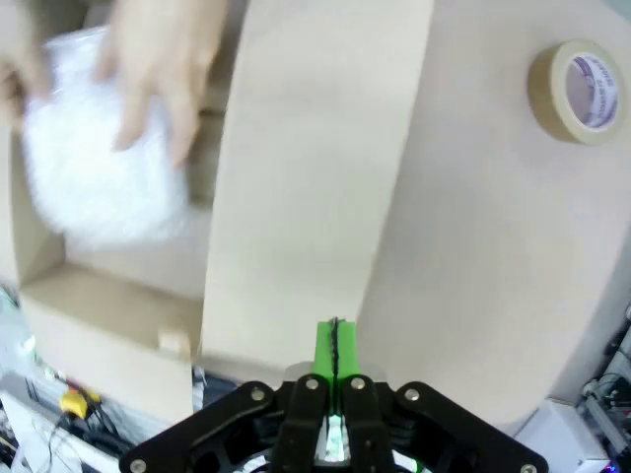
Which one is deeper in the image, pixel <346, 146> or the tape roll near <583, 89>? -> tape roll near <583, 89>
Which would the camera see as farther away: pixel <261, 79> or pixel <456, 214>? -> pixel <456, 214>
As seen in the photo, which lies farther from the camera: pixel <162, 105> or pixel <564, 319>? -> pixel <564, 319>
